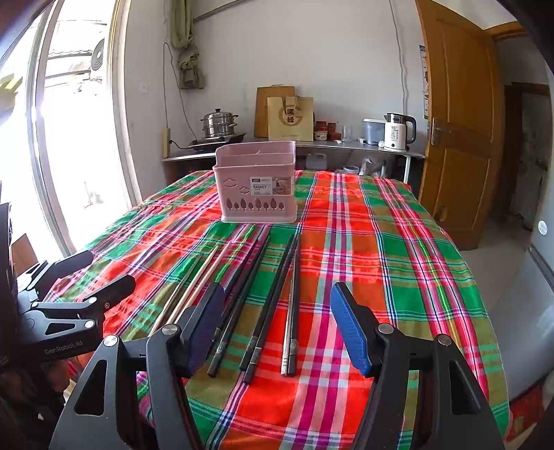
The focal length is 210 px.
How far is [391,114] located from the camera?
104.1cm

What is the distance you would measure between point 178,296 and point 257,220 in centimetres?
20.8

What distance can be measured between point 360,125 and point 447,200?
2.888 ft

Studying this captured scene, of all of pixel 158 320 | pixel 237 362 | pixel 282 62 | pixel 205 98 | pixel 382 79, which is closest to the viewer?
pixel 237 362

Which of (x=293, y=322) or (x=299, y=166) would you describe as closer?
(x=293, y=322)

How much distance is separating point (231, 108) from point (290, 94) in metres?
0.532

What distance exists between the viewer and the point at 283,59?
135.5 cm

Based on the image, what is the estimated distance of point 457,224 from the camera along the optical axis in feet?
4.043

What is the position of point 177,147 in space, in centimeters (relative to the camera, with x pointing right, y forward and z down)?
(-82.4, 157.2, -65.6)

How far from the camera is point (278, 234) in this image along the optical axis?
35.9cm

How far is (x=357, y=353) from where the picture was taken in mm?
69

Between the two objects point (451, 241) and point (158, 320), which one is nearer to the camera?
point (158, 320)

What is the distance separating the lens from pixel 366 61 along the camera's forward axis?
120.3 centimetres

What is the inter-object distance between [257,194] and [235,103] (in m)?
1.605

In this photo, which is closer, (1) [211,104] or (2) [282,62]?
(2) [282,62]

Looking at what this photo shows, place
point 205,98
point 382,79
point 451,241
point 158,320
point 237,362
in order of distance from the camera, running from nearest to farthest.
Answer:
point 237,362 < point 158,320 < point 451,241 < point 382,79 < point 205,98

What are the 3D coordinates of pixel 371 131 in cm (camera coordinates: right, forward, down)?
(65.6, 129.6, -65.8)

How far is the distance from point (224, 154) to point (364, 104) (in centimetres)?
148.4

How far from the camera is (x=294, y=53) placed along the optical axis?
131.1 cm

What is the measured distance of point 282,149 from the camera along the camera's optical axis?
1.375 feet

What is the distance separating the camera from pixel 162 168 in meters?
1.462

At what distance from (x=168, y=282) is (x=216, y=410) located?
0.189 metres

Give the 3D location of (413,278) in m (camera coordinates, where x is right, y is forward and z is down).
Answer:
(0.186, 0.243, 0.071)
